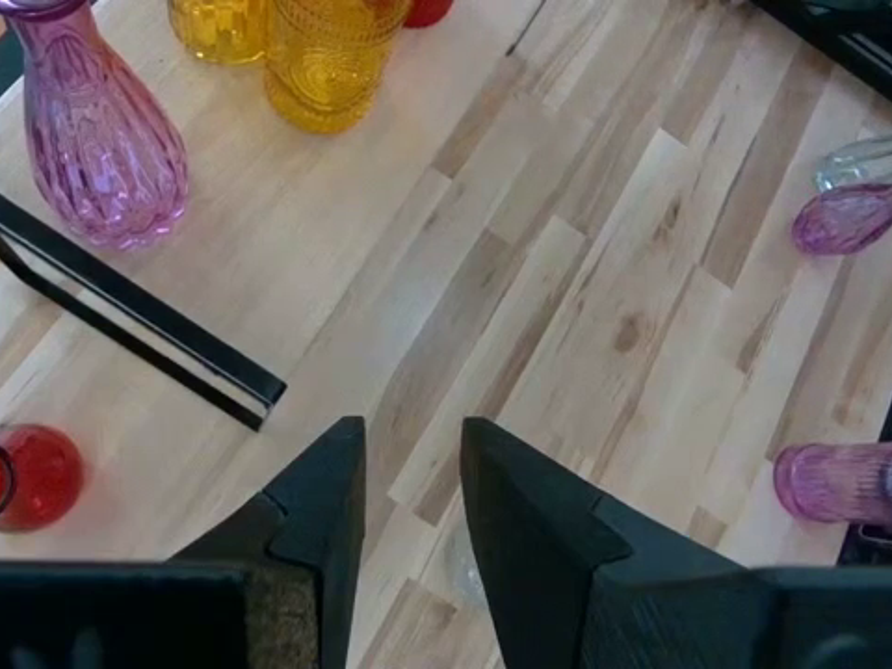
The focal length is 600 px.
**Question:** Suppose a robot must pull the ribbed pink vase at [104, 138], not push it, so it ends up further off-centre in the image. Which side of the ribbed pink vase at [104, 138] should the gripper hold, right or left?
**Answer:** left

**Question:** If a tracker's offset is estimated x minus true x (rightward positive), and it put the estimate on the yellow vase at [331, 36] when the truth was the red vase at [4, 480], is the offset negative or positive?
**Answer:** positive

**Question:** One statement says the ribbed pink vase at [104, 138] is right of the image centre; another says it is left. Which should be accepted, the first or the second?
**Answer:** the second

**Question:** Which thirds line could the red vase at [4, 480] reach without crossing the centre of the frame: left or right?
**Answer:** left

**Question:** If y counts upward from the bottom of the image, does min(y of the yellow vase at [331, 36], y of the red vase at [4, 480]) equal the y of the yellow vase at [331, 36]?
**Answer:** no

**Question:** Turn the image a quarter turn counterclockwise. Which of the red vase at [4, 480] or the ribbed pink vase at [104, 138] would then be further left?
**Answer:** the ribbed pink vase

